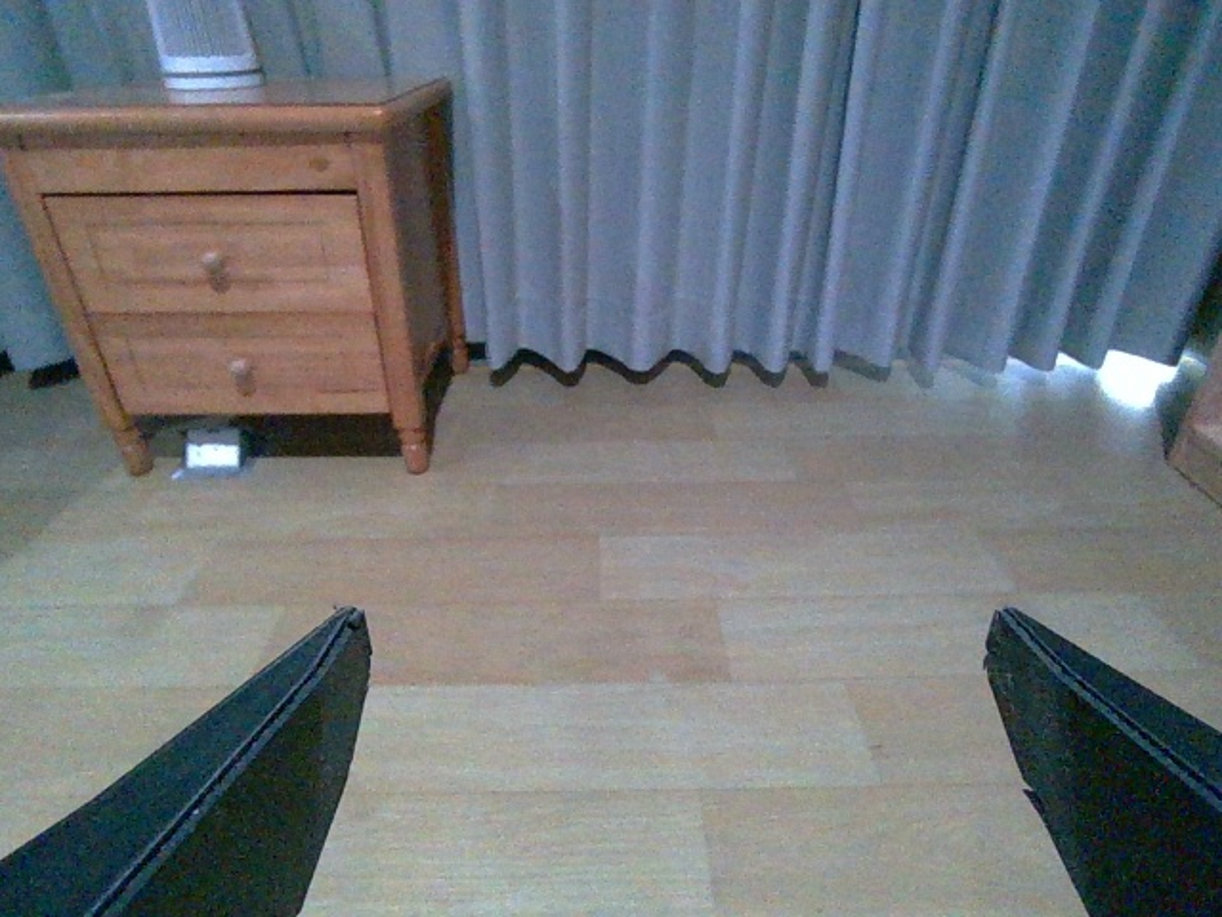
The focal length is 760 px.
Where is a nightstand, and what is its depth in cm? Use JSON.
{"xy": [243, 247], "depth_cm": 92.3}
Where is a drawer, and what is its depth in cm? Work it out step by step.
Location: (159, 253)
Endpoints: (65, 255), (363, 255)
Size in pixels = 363 - 65 = 298 px
Physical size ≈ 36.6 cm
Depth = focal length × physical size / size in pixels = 760 × 36.6 / 298 = 93.3 cm
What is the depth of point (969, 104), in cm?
112.6
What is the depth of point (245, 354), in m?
0.996
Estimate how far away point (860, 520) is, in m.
1.060
